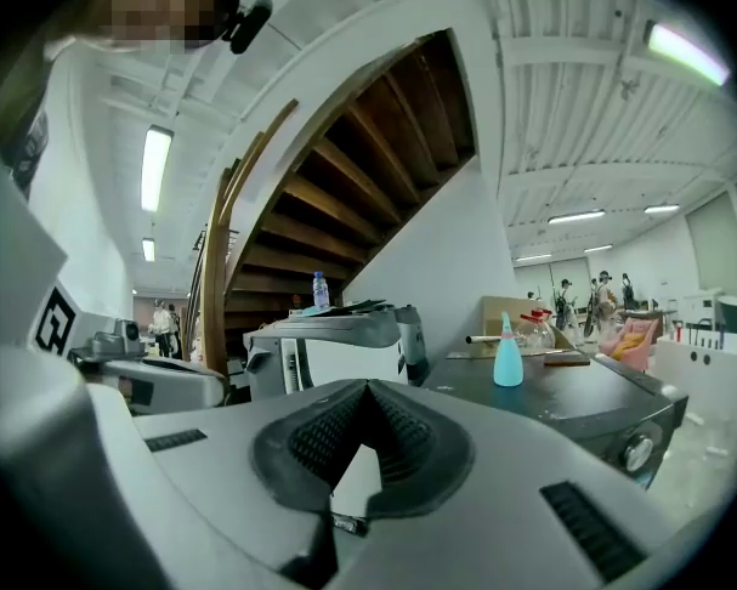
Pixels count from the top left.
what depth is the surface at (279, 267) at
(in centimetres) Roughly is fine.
I'd say 134 cm.
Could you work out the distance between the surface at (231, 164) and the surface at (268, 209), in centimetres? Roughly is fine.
Around 94 cm, point to point.
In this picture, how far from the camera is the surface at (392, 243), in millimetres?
Roughly 1887 mm from the viewpoint.
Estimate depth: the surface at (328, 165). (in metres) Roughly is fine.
0.93 m, roughly.
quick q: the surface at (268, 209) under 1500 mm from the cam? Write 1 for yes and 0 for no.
1
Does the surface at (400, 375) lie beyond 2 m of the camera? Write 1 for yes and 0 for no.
0
